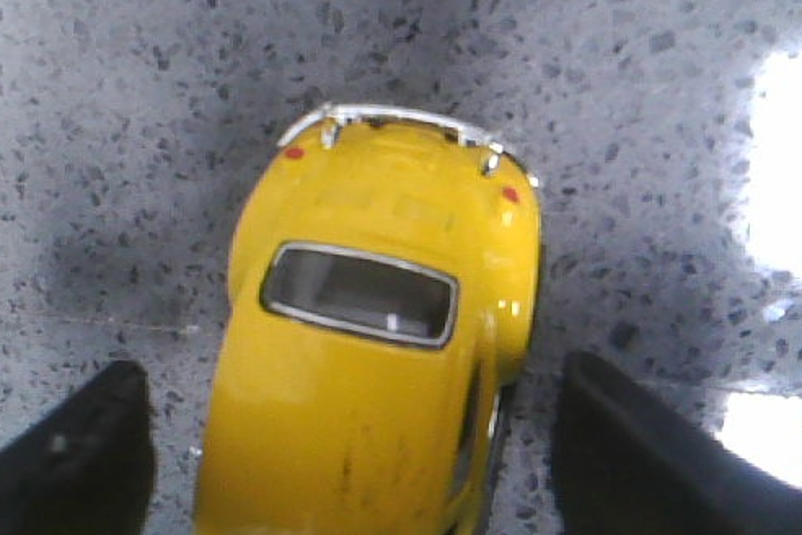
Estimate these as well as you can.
Prompt: How should I move — left/right, up/down — so the gripper aims at the yellow beetle seen at [385, 265]? Use millimeters. Reply in plain English.
Response: 6 millimetres to the right and 30 millimetres up to line up with the yellow beetle seen at [385, 265].

Prompt: What's the camera depth reading for the yellow beetle seen at [385, 265]? Use millimeters. Reply in plain English.
Response: 104 millimetres from the camera.

